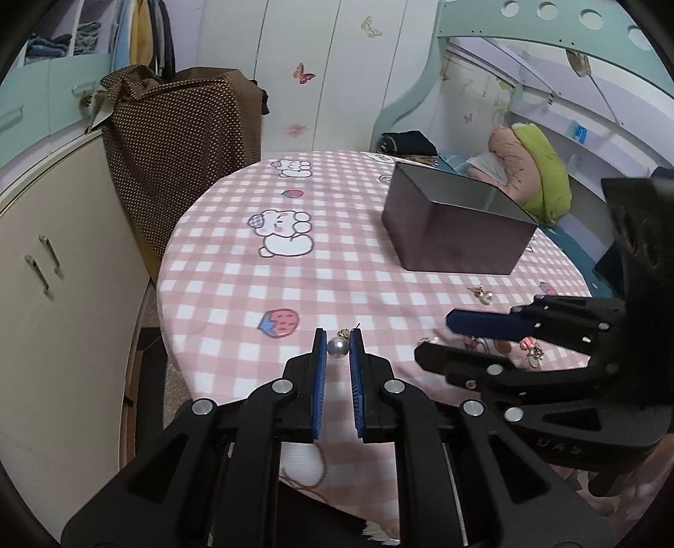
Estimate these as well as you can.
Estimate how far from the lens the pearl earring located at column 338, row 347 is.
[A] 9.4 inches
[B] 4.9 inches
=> [B] 4.9 inches
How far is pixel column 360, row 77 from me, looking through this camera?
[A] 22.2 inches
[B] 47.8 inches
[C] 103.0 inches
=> [B] 47.8 inches
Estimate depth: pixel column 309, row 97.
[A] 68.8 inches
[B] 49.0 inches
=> [B] 49.0 inches
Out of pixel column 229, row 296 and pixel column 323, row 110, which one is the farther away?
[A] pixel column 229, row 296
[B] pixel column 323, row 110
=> [B] pixel column 323, row 110
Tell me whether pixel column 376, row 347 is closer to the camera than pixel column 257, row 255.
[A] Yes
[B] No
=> [A] Yes
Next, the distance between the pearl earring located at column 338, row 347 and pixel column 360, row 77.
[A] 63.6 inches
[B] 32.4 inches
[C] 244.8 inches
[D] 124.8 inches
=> [A] 63.6 inches
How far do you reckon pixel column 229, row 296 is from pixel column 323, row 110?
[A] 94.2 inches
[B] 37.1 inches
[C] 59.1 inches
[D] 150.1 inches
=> [C] 59.1 inches
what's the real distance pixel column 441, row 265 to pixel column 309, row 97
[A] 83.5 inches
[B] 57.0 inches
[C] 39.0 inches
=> [B] 57.0 inches
